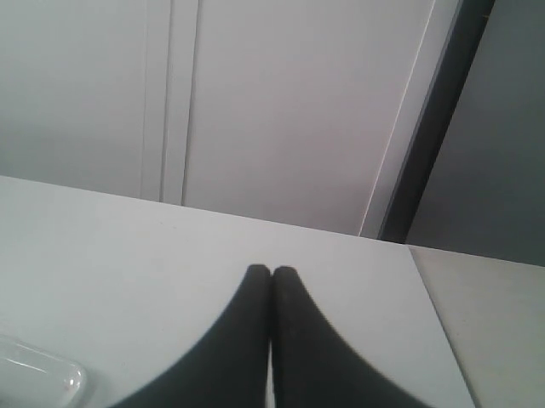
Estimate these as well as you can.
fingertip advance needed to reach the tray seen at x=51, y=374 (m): 0.241
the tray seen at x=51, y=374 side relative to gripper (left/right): left
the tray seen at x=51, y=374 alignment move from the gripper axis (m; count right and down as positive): (-0.222, 0.262)
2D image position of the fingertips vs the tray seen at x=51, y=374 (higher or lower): higher
